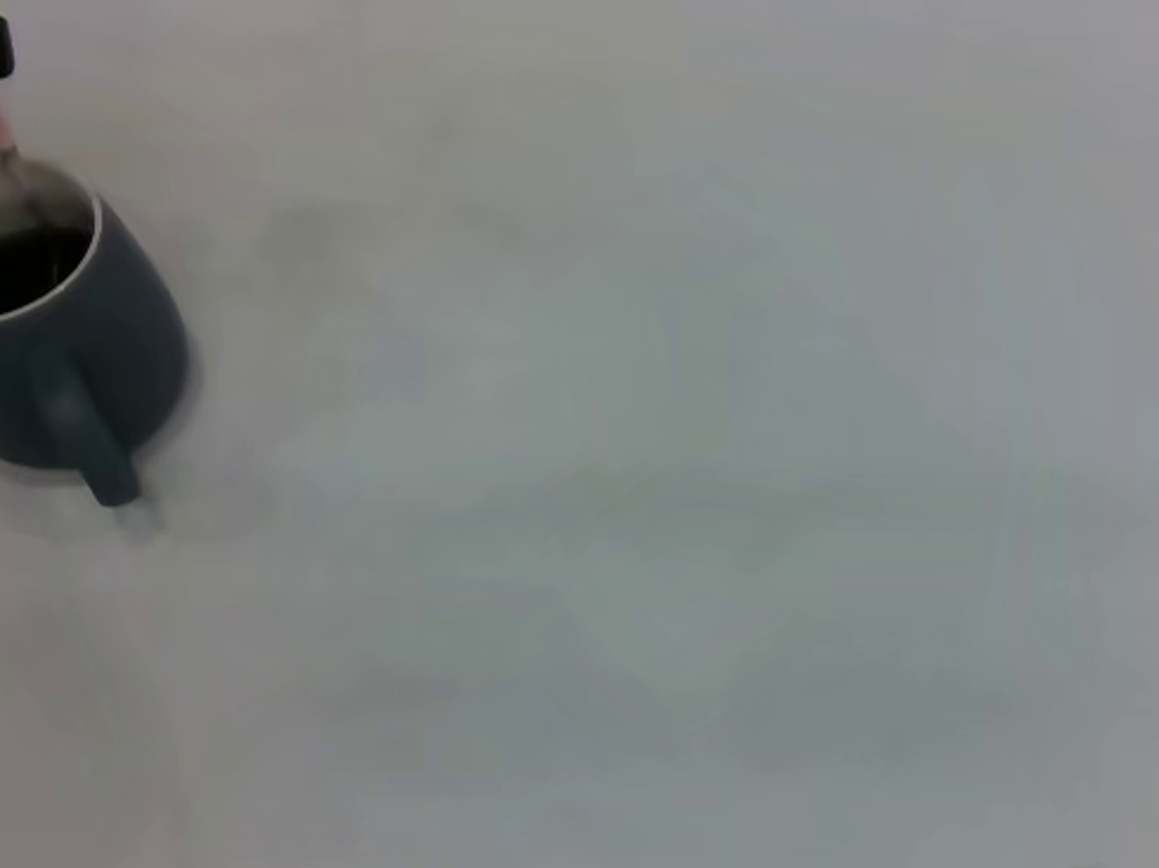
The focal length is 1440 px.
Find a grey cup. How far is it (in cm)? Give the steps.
Pixel: (53, 334)
Endpoints: (57, 169), (57, 469)
Span in the image = 469 - 169 = 300 px
Physical span ≈ 10.8 cm
Depth = focal length * physical span / span in the image = 1440 * 10.8 / 300 = 51.8 cm
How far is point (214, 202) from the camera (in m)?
0.619
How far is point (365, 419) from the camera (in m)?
0.564
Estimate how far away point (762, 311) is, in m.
0.593
